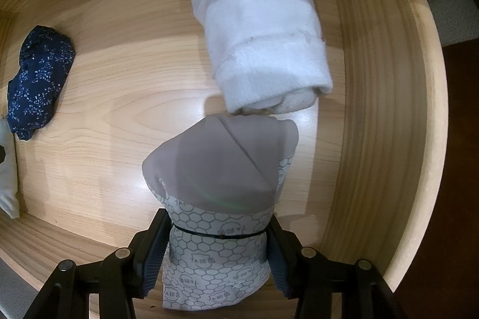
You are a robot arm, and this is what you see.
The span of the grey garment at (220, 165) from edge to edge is 2.3 inches.
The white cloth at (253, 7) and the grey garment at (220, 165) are 3.0 inches apart.
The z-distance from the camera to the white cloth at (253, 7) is 3.0 inches.
